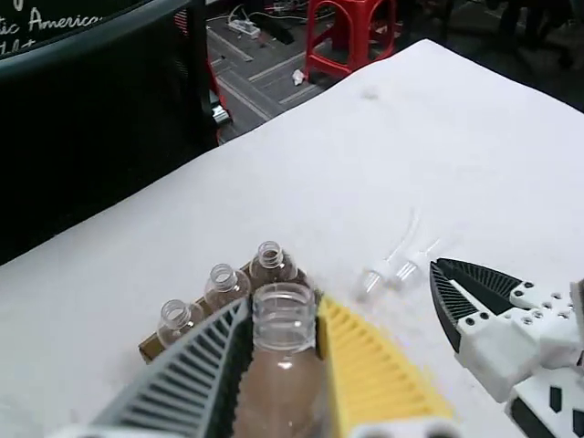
Next, the distance between the red stool near (351,31) and pixel (221,297). (Unit: millimetres) Format: JSON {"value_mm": 1495}
Next, the distance between pixel (149,377) and pixel (464,46). (Unit: millimetres) Format: JSON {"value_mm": 2114}
Next, the distance between pixel (531,154) and pixel (328,160). (Unit: millimetres) Format: JSON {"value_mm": 272}
Next, the distance between pixel (42,421) and pixel (200,80). (Unit: millimetres) Format: JSON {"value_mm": 536}
I'd like the distance from the camera to pixel (42,421). (Unit: millimetres) Format: JSON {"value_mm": 382}
Let me know the depth of the red stool near (351,31). (Unit: millimetres) Format: JSON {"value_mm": 1586}
